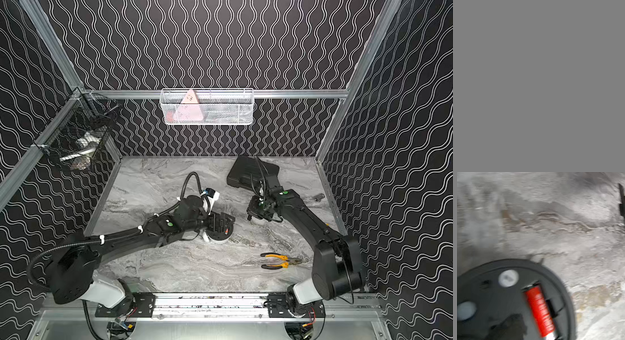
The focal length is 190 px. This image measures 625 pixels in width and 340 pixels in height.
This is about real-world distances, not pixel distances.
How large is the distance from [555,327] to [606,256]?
0.436 ft

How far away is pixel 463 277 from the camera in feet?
0.591

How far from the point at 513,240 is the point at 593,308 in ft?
0.424

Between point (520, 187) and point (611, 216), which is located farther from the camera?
point (611, 216)

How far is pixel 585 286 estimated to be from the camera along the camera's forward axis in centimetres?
26.2

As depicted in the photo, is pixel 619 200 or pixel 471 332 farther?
pixel 619 200

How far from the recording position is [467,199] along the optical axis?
246 mm

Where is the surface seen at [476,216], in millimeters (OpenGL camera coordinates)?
(-67, 43, -245)

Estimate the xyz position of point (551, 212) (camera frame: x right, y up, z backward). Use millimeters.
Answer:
(14, 56, -269)

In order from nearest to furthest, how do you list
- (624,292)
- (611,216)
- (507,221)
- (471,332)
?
1. (471,332)
2. (507,221)
3. (624,292)
4. (611,216)

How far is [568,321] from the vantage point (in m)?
0.196

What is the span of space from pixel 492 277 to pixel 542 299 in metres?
0.045

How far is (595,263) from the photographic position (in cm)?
27.3

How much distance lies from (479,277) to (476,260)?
56 mm

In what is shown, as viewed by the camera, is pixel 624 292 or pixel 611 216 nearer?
pixel 624 292

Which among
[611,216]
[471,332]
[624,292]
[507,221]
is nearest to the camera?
[471,332]

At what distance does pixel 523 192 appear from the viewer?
0.868 ft

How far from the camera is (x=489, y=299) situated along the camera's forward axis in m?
0.184

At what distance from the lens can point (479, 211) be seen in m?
0.246

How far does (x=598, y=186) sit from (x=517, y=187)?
130mm

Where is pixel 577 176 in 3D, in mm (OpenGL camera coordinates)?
(55, 120, -295)

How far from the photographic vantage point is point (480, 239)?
9.51 inches

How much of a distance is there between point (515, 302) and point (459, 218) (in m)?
0.110
